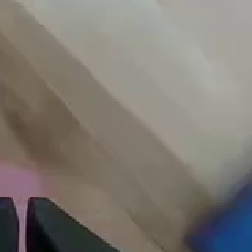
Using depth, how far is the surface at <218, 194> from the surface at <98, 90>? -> Roughly 4.9 cm
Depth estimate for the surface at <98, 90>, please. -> Roughly 16.2 cm
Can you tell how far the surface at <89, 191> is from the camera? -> Roughly 15.8 cm
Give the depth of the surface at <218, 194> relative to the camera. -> Roughly 17.1 cm
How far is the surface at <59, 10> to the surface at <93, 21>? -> Roughly 1.1 cm
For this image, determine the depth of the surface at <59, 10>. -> Roughly 16.0 cm
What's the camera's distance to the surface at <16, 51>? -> Roughly 15.5 cm
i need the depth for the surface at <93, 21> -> Roughly 16.3 cm
